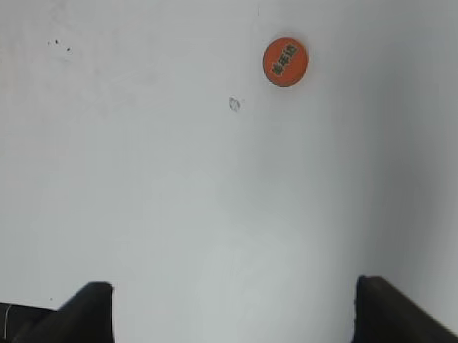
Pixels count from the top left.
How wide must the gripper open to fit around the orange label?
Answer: about 28 millimeters
